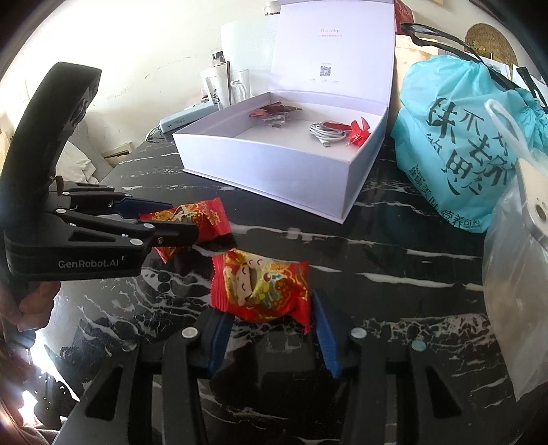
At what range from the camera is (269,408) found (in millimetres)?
91

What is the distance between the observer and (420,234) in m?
0.157

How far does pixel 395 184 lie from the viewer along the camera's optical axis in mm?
204

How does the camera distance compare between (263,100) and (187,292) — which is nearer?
(187,292)

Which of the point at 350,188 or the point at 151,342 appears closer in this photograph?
the point at 151,342

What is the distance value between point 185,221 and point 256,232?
6.1cm

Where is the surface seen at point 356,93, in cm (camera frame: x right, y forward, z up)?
(13.3, 25.7, 22.7)

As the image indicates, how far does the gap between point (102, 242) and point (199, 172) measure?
19.5 cm

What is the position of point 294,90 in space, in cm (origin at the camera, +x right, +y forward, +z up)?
(3.9, 31.0, 26.2)

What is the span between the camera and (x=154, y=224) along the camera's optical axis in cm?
12.4

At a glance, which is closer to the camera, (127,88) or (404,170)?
(404,170)

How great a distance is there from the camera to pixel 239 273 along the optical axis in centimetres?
11.0

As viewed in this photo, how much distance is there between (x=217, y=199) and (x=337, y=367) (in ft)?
0.527

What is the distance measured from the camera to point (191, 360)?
0.205 ft

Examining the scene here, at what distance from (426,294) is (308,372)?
10.1 cm

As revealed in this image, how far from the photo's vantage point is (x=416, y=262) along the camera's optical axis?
14.0cm

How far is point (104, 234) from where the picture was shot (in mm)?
81

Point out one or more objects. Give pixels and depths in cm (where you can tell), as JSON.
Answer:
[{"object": "clear bag", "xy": [513, 274]}, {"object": "open white box", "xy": [274, 178], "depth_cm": 18.5}, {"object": "blue plastic bag", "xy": [459, 144]}]
